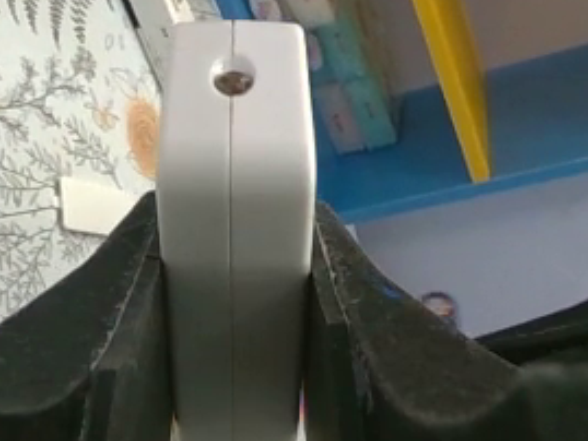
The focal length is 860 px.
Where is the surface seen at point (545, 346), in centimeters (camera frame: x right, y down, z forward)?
(6.7, 3.3, 23.9)

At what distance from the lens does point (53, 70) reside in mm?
383

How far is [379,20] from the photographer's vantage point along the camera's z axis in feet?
2.520

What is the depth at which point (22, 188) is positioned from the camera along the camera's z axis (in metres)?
0.346

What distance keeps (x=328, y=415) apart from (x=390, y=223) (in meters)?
0.750

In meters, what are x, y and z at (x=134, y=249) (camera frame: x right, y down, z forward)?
(-0.021, 0.004, 0.114)

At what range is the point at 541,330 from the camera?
0.241 m

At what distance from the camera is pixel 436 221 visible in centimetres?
82.6

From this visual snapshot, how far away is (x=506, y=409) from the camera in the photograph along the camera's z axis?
0.139 feet

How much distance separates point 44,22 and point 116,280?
310mm

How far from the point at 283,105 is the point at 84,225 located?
290 mm

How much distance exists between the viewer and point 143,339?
0.312 feet

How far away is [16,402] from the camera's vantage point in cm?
6.6

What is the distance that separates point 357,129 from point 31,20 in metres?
0.397

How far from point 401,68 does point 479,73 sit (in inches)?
2.90

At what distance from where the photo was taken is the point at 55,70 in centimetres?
38.5

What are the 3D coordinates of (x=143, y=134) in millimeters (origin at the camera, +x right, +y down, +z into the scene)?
(-80, -46, 451)
